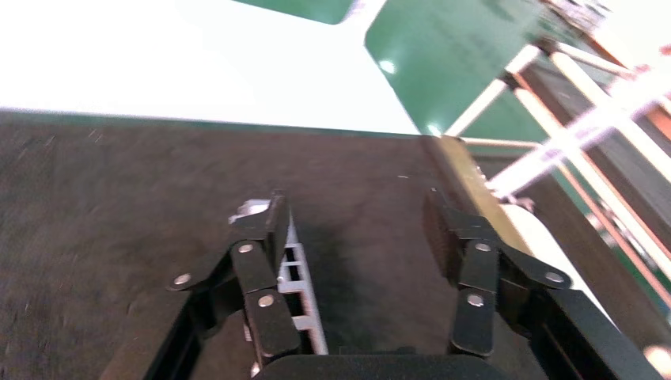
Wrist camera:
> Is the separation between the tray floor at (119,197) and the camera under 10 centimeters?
No.
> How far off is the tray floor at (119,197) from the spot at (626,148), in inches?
approx 36 inches
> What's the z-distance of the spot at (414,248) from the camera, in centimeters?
It's roughly 28 centimeters from the lens.
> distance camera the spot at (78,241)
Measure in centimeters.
I'd estimate 17 centimeters.
